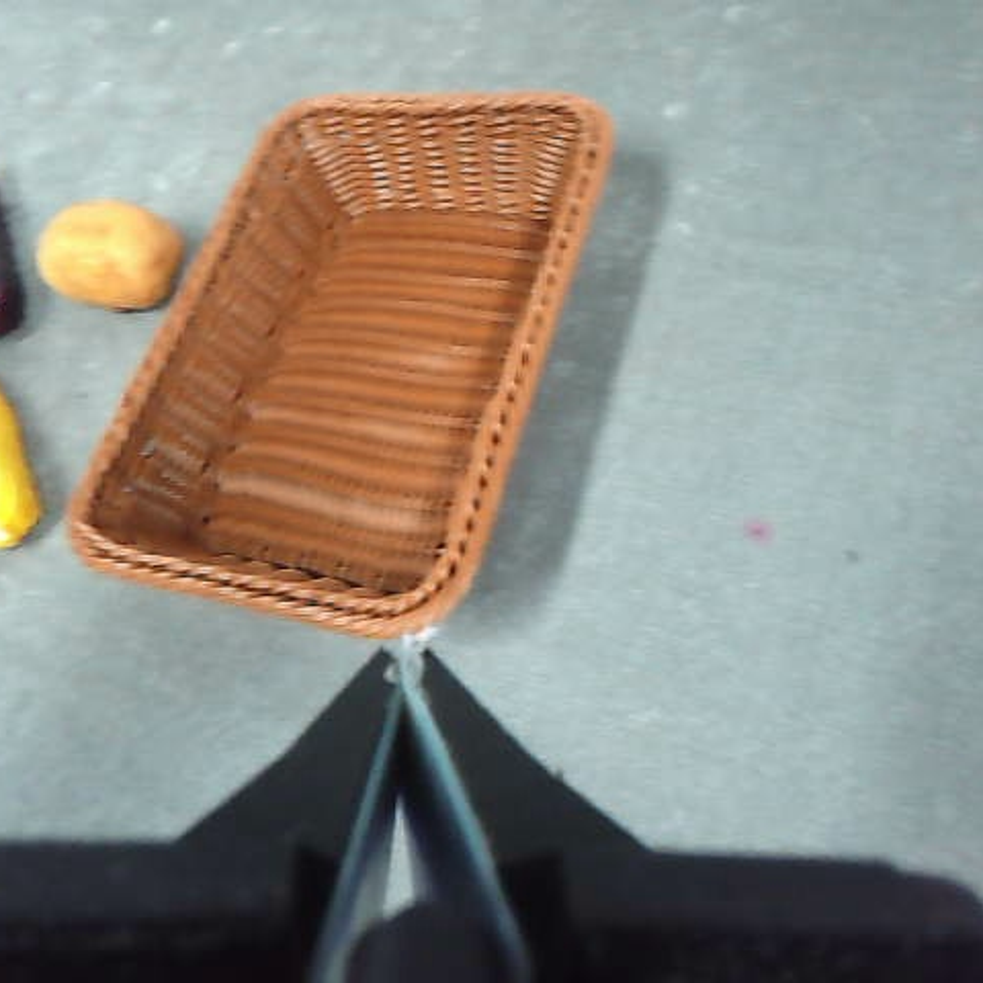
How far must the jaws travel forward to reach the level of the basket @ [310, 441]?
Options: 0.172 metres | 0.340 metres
0.340 metres
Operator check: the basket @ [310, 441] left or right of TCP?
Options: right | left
left
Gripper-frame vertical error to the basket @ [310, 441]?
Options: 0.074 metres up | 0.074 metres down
0.074 metres down
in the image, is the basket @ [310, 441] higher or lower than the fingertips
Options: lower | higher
higher
